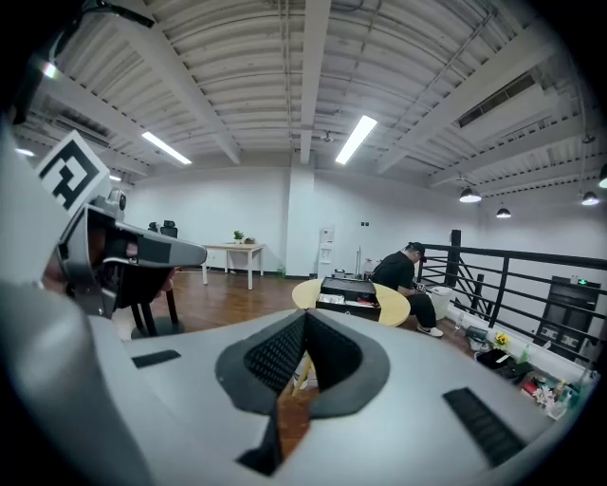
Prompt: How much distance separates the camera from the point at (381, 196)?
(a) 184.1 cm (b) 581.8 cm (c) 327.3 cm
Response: c

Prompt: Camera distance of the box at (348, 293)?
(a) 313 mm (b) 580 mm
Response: b

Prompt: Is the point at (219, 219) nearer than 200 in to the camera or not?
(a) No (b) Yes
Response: b

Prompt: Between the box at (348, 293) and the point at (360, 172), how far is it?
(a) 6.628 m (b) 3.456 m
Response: b

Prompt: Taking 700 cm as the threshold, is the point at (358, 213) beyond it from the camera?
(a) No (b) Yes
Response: a

